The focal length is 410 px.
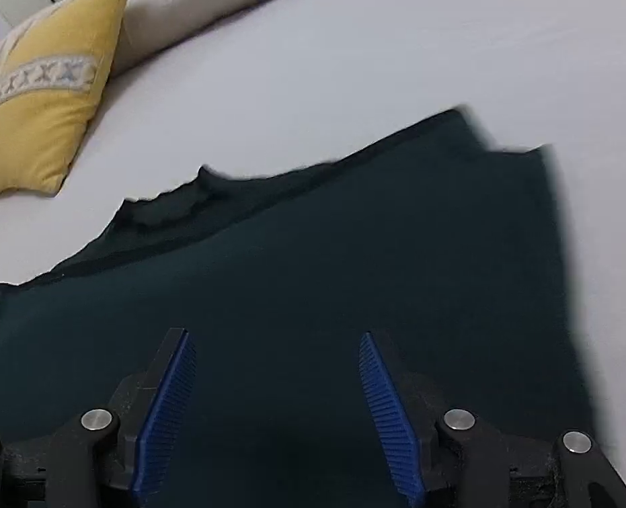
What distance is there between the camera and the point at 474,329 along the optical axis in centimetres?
18.1

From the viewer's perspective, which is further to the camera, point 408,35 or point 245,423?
point 408,35

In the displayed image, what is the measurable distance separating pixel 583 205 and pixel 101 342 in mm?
326

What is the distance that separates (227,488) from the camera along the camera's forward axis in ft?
0.57

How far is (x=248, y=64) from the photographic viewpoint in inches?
18.72

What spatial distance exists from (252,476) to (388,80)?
31.8 cm

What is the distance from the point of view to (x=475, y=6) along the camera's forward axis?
356mm

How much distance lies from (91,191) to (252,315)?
338 millimetres

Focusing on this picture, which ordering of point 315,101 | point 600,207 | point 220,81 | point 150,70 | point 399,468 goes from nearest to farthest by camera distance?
point 399,468
point 600,207
point 315,101
point 220,81
point 150,70

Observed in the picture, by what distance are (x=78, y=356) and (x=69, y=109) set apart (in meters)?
0.43

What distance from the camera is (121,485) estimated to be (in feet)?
0.20

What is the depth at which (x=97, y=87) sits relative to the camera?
55.5 cm

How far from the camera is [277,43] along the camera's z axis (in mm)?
480

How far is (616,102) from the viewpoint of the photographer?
0.718ft

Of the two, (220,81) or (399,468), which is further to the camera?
(220,81)

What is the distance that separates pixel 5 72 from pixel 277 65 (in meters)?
0.58

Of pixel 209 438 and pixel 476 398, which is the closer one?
pixel 476 398

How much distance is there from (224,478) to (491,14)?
44.1 cm

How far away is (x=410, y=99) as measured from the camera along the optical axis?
0.31m

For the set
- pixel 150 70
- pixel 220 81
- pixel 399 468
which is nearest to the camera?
pixel 399 468

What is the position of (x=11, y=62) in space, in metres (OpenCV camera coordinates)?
(-0.569, -0.366, 0.573)

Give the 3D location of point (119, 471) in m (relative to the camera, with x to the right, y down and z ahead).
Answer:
(-0.035, 0.041, 0.063)

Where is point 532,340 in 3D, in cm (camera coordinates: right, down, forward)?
(10.1, 4.0, 16.7)
